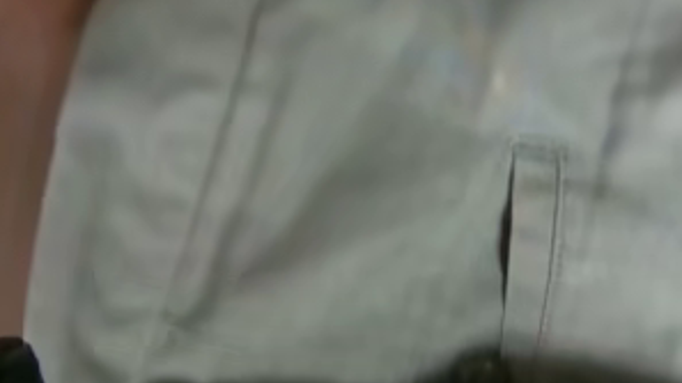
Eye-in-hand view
> What depth would a depth sensor at the camera report for the point at [42, 14] in inches? Roughly is fine.
Around 7 inches.
> Let me know the depth of the point at [221, 147]. [inches] Roughly is fine.
Depth: 8 inches.
> Looking at this photo, what's the depth of the point at [221, 335] in inches? Roughly is fine.
I'd estimate 8 inches.
> Find out if the point at [391, 308] is farther than 3.4 inches from the camera
yes
> From where this photo was taken, how far away is the point at [334, 221] in inches? Roughly is fine.
I'd estimate 8 inches.
> Measure the point at [391, 308] to the point at [221, 335], straight line. [inches] Roughly is fine.
approx 2 inches
